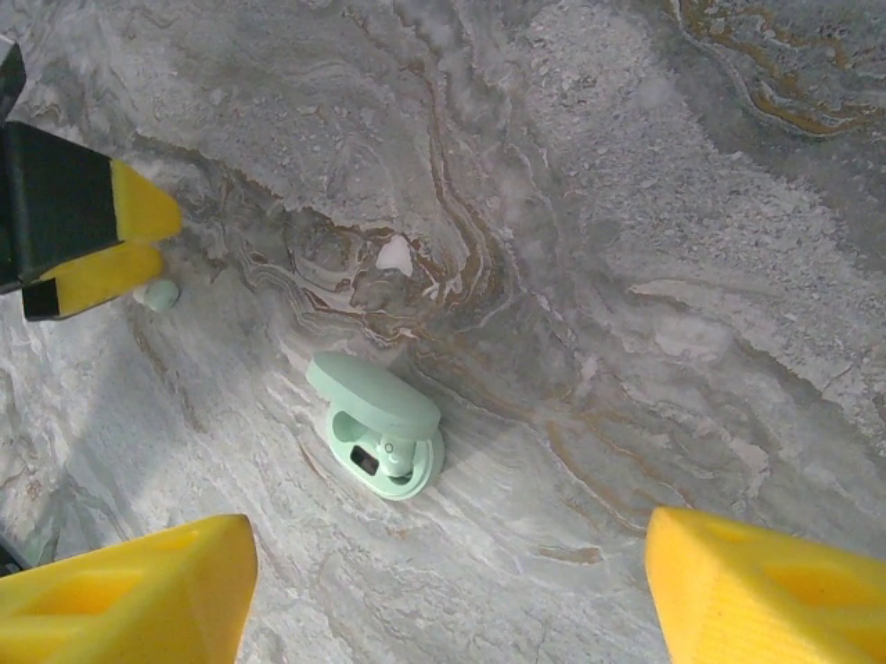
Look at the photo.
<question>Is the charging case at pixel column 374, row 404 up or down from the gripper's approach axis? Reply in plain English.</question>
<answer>It's down.</answer>
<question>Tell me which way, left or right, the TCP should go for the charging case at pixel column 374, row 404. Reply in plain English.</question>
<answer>Pretty sure it's left.</answer>
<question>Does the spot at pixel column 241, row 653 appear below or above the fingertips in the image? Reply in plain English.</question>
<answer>The spot at pixel column 241, row 653 appears below the fingertips in the image.</answer>
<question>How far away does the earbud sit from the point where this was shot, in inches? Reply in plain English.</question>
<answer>It's 8.7 inches away.</answer>
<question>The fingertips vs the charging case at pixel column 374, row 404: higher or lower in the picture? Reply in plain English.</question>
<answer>In the picture, the fingertips appear lower than the charging case at pixel column 374, row 404.</answer>
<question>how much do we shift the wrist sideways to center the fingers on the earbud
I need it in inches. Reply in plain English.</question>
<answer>About 0.8 inches to the left, I think.</answer>
